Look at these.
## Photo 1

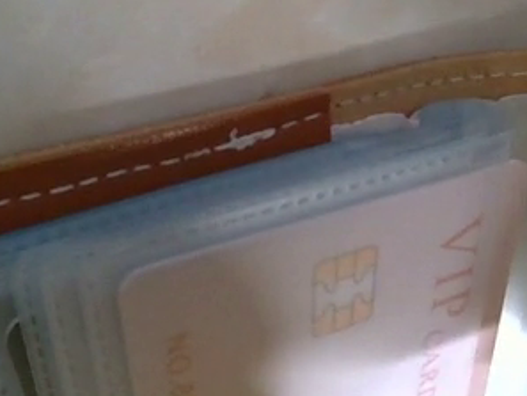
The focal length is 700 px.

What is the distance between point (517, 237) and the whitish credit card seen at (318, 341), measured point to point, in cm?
That's roughly 3 cm.
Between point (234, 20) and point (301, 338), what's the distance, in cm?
Somewhere around 4 cm.
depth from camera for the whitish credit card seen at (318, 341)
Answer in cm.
Somewhere near 9 cm.
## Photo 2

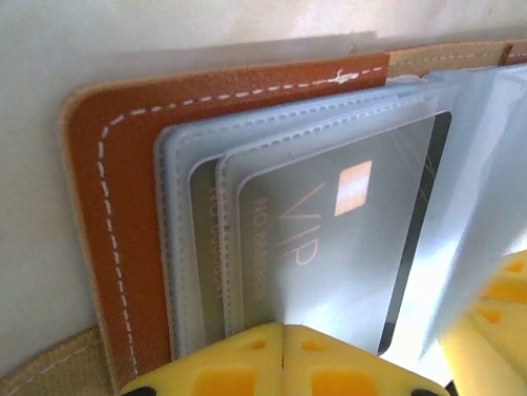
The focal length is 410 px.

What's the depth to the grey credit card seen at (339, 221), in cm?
Estimated at 8 cm.
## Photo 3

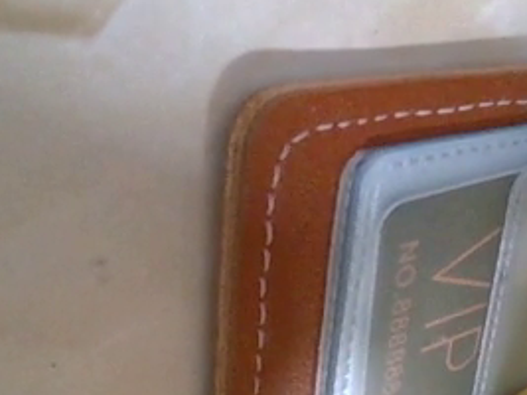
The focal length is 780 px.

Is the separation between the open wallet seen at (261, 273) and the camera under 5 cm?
No
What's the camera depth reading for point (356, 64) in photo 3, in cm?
The camera is 8 cm from point (356, 64) in photo 3.
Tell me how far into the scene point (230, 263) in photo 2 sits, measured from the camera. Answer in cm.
7 cm, roughly.
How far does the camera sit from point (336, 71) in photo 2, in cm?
7 cm, roughly.
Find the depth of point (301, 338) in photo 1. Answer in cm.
8 cm.
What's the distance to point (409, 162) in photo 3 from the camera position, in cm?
Roughly 8 cm from the viewpoint.
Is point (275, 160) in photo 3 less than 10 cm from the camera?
Yes
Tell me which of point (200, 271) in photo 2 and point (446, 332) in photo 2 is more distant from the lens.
point (446, 332) in photo 2
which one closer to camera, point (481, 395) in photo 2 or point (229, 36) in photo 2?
The closer one is point (229, 36) in photo 2.
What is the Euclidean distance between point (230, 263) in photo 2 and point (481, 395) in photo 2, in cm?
7 cm
